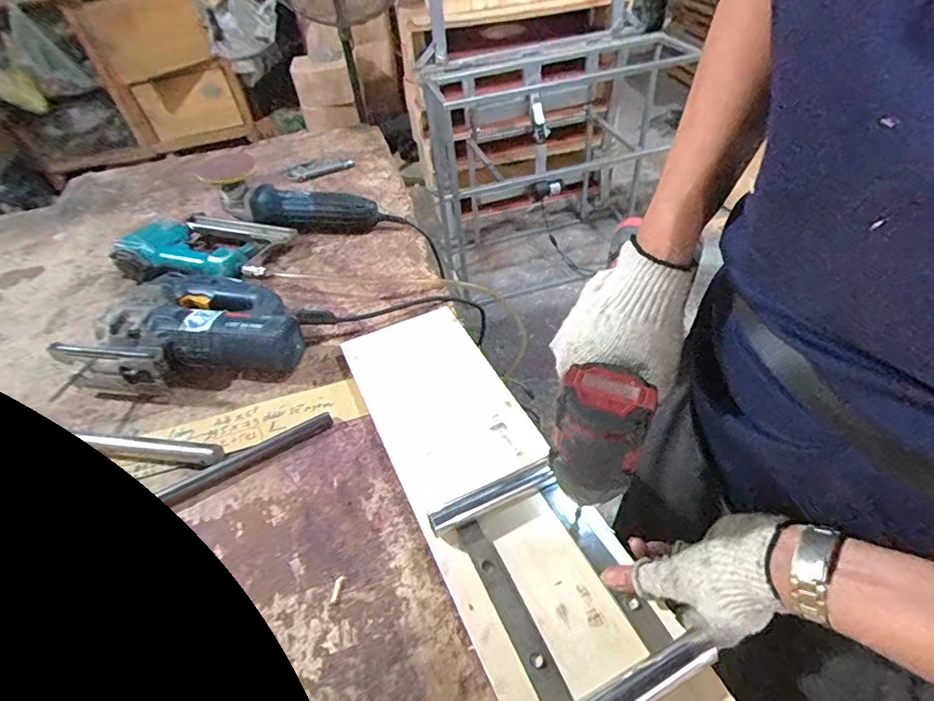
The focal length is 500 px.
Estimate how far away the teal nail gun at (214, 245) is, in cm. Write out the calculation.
Edges: (110, 248), (292, 240)
Real span ≈ 28.1 cm
Apparent span = sqrt((292 - 110)^2 + (248 - 240)^2) = 182 px
Distance from the camera = focal length * real span / apparent span = 500 * 28.1 / 182 = 77.2 cm
